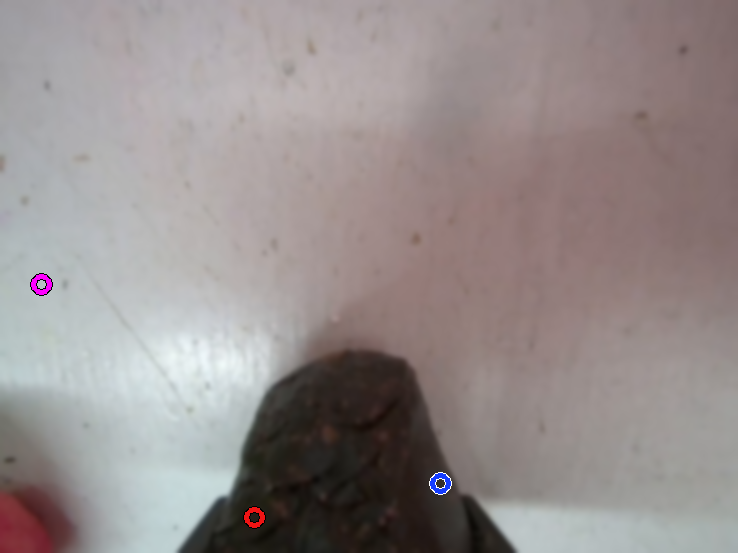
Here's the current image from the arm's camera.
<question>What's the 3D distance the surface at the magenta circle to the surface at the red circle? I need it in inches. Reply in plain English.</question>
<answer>The distance from the surface at the magenta circle to the surface at the red circle is 3.2 inches.</answer>
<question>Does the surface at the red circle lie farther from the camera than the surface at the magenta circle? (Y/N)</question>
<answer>N.</answer>
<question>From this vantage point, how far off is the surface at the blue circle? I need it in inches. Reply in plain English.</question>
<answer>The camera sees the surface at the blue circle at a depth of 3.0 inches.</answer>
